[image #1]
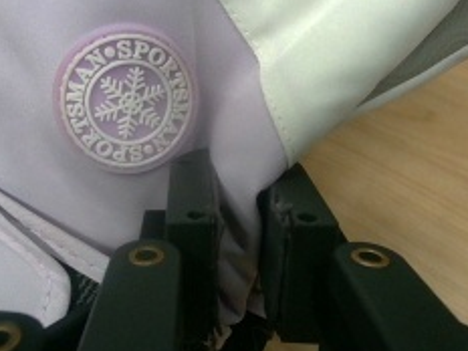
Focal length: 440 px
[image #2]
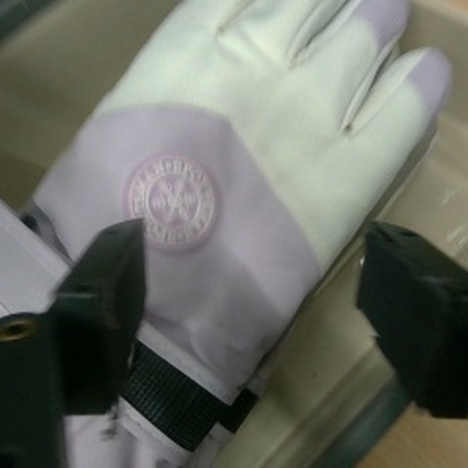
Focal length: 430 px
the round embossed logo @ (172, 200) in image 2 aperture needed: 0.028 m.
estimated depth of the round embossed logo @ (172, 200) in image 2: 0.131 m.
